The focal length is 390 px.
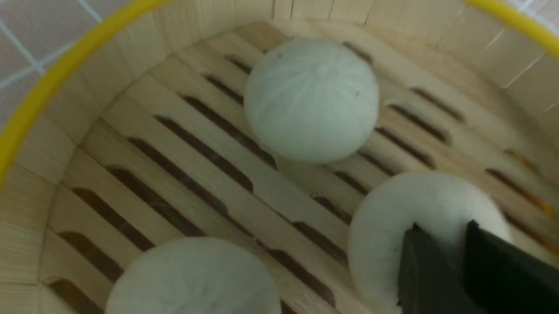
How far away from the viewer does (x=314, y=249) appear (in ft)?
0.511

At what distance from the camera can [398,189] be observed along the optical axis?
0.132m

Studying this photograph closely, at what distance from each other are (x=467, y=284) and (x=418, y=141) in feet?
0.264

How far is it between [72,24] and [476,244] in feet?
0.609

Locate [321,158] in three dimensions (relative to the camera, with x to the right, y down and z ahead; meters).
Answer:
(0.017, -0.001, 0.161)

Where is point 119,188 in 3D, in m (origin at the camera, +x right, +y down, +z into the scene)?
(-0.065, 0.011, 0.162)

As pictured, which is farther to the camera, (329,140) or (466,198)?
(329,140)

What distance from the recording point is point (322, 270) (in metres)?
0.153

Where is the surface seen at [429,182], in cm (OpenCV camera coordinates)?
(5.0, 0.7, 13.2)

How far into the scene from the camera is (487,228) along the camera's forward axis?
4.81 inches

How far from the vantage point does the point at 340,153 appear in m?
0.160

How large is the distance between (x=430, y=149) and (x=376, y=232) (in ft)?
0.232

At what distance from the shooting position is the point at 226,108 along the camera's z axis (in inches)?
7.11

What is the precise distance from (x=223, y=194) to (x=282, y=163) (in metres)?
0.028

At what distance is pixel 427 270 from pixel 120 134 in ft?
0.439

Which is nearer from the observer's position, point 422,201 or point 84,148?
point 422,201

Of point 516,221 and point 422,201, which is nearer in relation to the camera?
point 422,201

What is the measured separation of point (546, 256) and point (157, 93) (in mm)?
181

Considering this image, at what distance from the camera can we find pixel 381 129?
185 mm

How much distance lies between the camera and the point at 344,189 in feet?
0.544

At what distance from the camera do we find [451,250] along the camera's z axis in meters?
0.116
